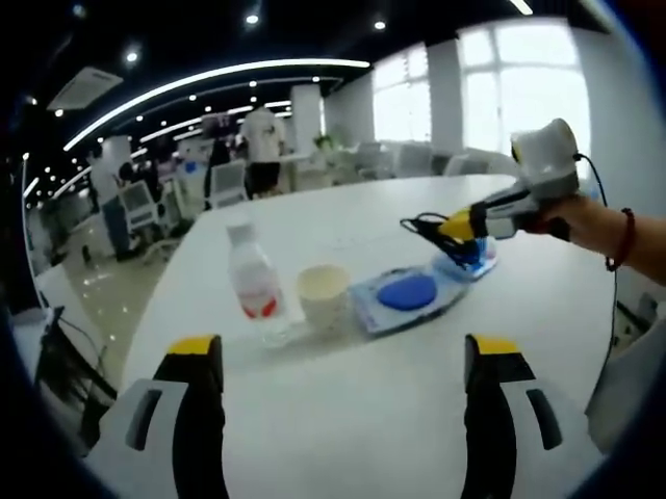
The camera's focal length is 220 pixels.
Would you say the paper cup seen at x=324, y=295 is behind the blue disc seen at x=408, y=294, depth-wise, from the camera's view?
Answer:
nope
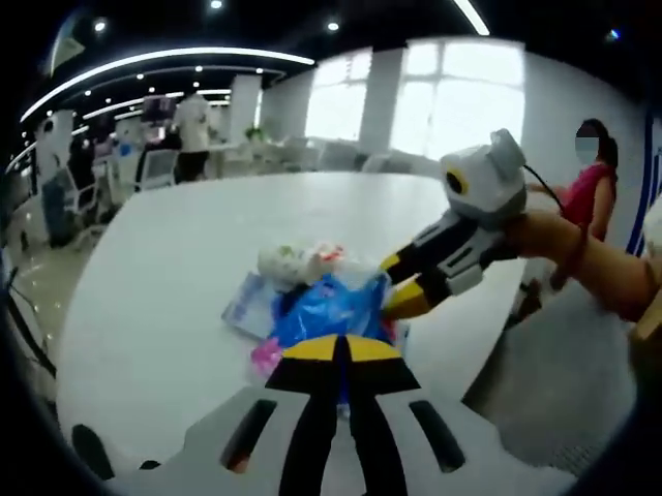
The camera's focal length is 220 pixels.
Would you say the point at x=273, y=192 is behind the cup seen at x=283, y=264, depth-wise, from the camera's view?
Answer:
yep
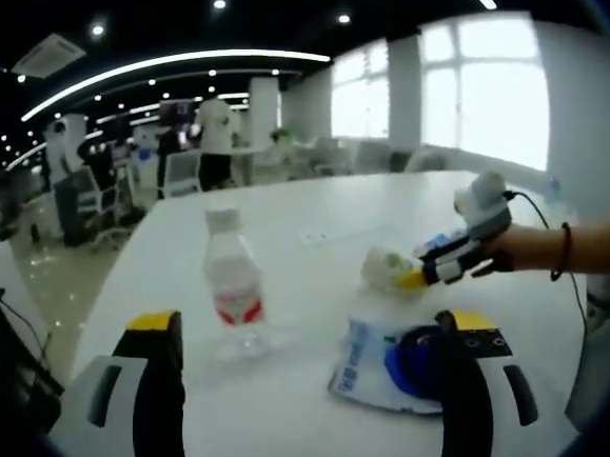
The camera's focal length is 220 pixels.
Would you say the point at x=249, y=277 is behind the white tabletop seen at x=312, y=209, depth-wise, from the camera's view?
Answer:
nope
